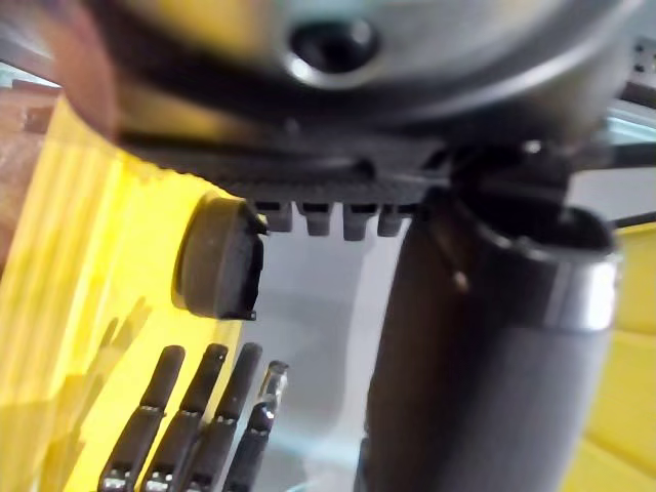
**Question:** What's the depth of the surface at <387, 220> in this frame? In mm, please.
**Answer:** 114 millimeters.

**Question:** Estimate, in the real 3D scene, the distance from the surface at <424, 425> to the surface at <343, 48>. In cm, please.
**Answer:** 6 centimeters.

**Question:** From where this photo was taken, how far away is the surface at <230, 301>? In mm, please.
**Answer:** 295 millimeters.

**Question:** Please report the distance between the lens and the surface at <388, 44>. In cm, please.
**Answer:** 4 centimeters.

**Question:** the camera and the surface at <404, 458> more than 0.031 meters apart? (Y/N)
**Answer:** Y.

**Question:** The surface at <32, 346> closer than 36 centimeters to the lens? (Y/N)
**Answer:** Y.

